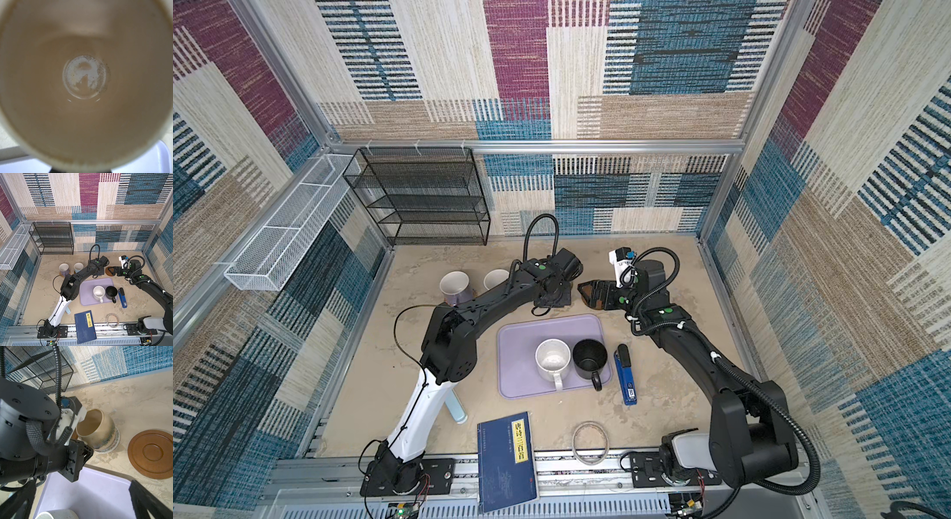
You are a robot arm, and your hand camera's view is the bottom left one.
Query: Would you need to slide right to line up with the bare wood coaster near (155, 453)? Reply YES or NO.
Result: YES
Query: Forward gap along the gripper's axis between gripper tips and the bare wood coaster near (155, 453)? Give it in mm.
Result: That'd be 119 mm.
